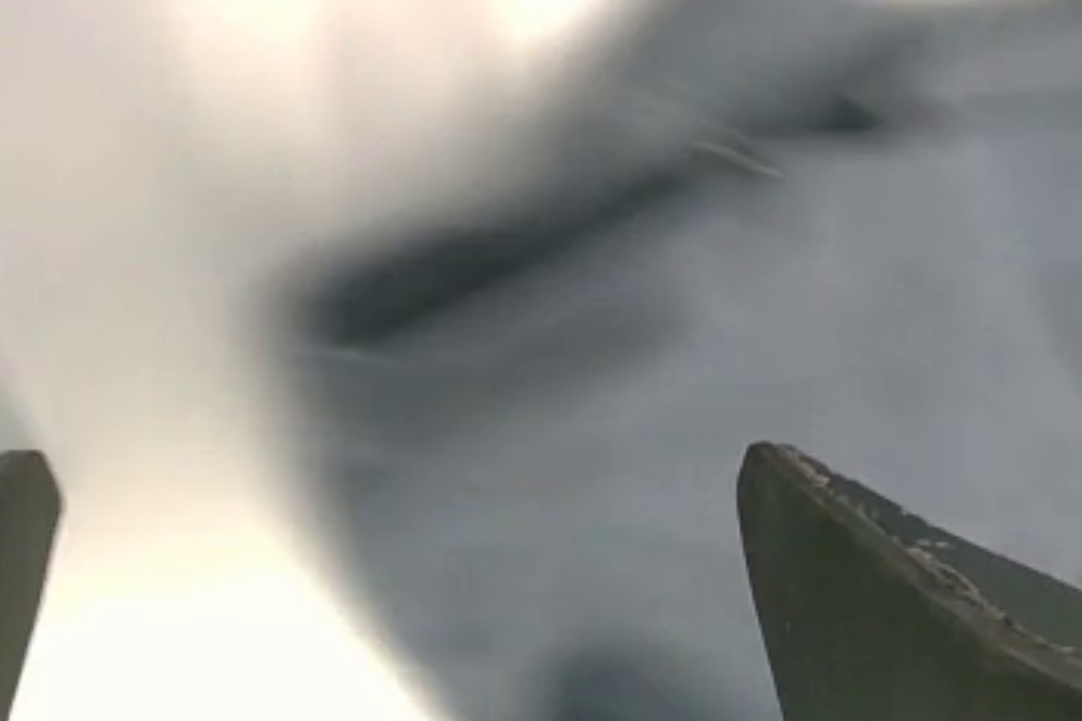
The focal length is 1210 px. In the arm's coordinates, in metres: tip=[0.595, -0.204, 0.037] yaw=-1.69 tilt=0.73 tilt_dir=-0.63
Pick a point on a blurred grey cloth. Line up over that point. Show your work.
Blurred grey cloth: pixel (950, 300)
Going straight down, the gripper lands at: (349, 447)
Gap right in the image ≈ 0.110 m
Gap up in the image ≈ 0.009 m
Image right, in the arm's axes = (cos(yaw), sin(yaw)) = (cos(-1.69), sin(-1.69)) = (-0.119, -0.993)
Image up, in the arm's axes = (-sin(yaw), cos(yaw)) = (0.993, -0.119)
Move = gap right × image right + gap up × image up = 0.110 × (-0.119, -0.993) + 0.009 × (0.993, -0.119) = (-0.004, -0.110) m
Target = tip + move = (0.595, -0.204) + (-0.004, -0.110) = (0.591, -0.314) m
Length of the move = √((-0.004)² + (-0.110)²) = 0.110 m
Lined up before moving (within 0.02 m)? 0.110 ≥ 0.02, so no
